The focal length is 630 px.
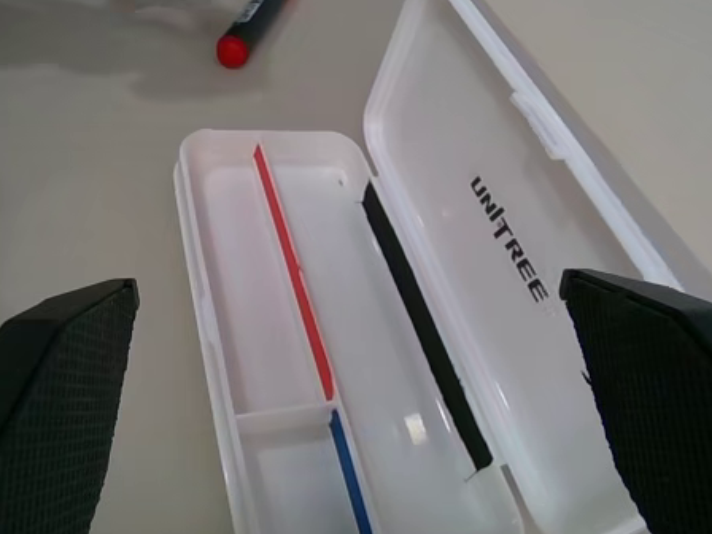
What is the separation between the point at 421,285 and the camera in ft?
0.83

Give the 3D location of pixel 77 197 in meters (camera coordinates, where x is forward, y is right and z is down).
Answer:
(0.251, -0.116, -0.029)

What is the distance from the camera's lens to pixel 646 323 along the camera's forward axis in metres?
0.08

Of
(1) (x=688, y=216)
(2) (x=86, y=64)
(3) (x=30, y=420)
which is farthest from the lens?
(1) (x=688, y=216)

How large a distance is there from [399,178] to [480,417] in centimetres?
10.8

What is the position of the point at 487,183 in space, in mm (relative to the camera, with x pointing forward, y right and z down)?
(220, 45, -29)

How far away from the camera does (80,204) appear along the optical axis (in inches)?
9.84

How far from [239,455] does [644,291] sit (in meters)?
0.14

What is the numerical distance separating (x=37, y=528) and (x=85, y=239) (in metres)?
0.20

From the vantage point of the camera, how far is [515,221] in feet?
0.68

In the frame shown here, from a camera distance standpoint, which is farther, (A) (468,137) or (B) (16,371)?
(A) (468,137)

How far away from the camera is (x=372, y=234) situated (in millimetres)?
281

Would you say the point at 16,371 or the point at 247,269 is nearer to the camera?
the point at 16,371

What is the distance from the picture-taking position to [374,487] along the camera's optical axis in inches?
8.28

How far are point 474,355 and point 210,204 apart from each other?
124 millimetres

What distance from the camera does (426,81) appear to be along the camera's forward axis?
0.25 metres

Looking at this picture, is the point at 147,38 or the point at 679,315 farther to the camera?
the point at 147,38

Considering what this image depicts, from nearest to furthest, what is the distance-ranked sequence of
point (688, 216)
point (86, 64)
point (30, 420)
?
1. point (30, 420)
2. point (86, 64)
3. point (688, 216)

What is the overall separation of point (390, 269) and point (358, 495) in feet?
0.32

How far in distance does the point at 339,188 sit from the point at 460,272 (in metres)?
0.08

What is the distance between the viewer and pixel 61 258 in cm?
23.2

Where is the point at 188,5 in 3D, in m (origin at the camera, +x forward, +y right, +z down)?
(0.362, -0.101, -0.157)

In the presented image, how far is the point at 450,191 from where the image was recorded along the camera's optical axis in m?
0.24
